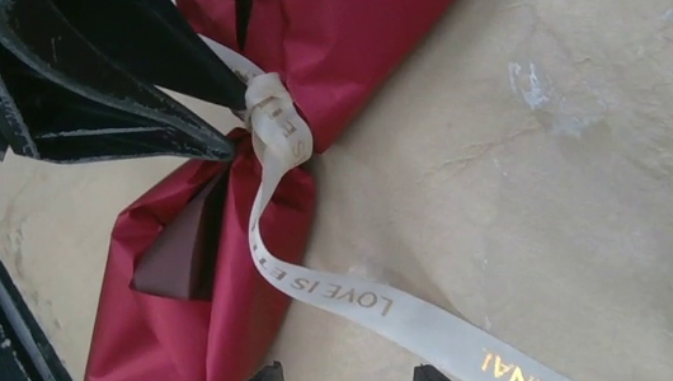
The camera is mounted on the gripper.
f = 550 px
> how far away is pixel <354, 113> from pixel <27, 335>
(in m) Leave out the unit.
0.361
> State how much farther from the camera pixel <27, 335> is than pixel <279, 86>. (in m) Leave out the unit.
0.199
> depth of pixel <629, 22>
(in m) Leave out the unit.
0.227
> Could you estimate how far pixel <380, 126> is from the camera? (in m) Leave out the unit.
0.286
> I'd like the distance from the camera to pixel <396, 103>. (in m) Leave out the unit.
0.282
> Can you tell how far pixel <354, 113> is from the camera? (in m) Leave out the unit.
0.268
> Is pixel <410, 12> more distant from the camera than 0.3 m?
No
